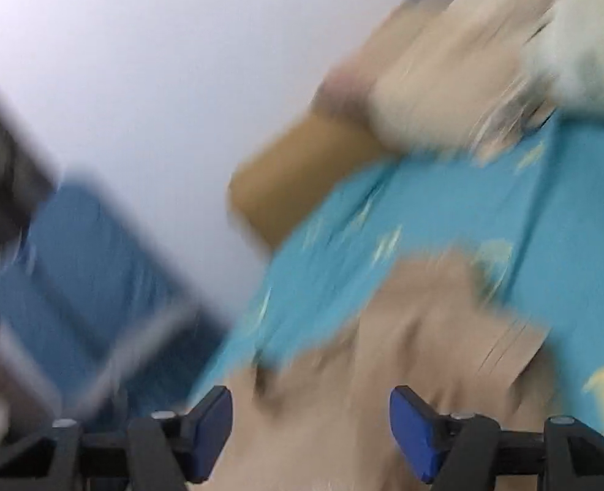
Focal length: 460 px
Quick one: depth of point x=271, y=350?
Depth: 49.7 cm.
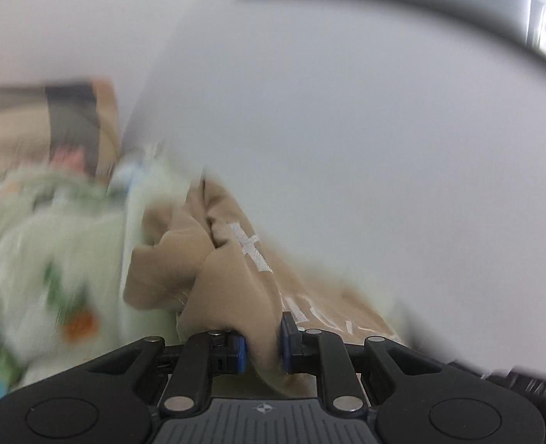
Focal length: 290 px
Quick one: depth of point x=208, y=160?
Depth: 59.8 cm.
